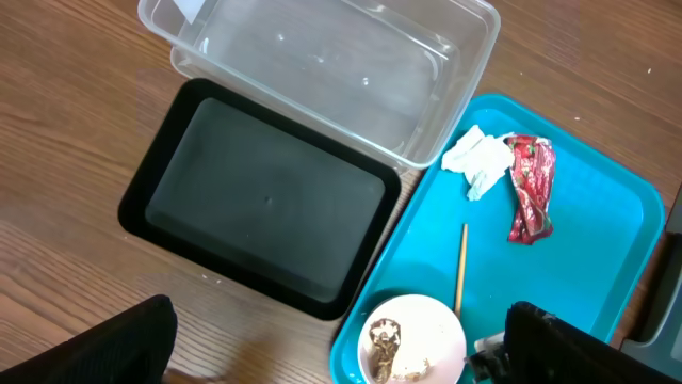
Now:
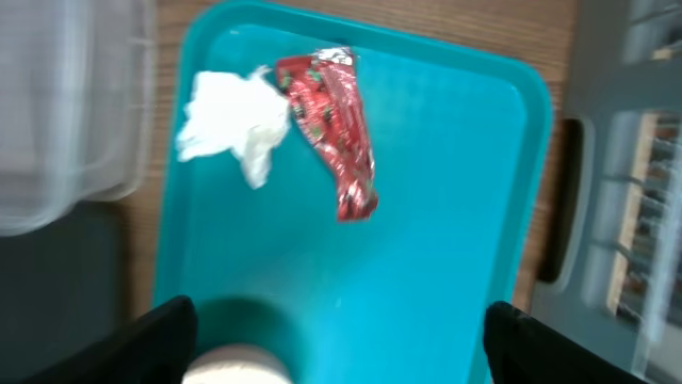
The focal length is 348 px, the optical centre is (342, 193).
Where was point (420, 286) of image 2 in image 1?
[545, 308]
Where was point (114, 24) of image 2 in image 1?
[430, 84]
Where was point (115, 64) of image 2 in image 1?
[418, 104]
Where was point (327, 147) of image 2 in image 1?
[523, 191]
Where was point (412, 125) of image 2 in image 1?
[570, 199]
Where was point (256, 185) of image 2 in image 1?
[475, 198]
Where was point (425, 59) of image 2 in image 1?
[588, 163]
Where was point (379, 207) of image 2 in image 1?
[535, 242]
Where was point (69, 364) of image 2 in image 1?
on the gripper
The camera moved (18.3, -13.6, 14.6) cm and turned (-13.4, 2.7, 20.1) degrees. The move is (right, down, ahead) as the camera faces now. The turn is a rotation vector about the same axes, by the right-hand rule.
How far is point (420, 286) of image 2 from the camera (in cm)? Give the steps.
In image 1: (545, 308)
Lens distortion: small
Without the rotation = (545, 308) rotated by (13.4, -2.7, -20.1) degrees = (531, 154)
Parallax in y = 154 - 286 = -132 px
Pixels from centre = 154 - 193 = -39 px
Depth = (focal length * move down - pixels from centre * move ahead) / parallax = (348 * (-13.6) - (-39) * 14.6) / (-132) = (-4732.8 - (-569.4)) / (-132) = -4163.4 / (-132) = 31.5 cm
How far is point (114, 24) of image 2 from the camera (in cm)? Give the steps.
In image 1: (430, 84)
Lens distortion: small
Without the rotation = (430, 84) rotated by (13.4, -2.7, -20.1) degrees = (360, -36)
Parallax in x = 360 - 114 = 246 px
Pixels from centre = 360 - 342 = 18 px
Depth = (focal length * move right - pixels from centre * move ahead) / parallax = (348 * 18.3 - 18 * 14.6) / 246 = (6368.4 - 262.8) / 246 = 6105.6 / 246 = 24.8 cm
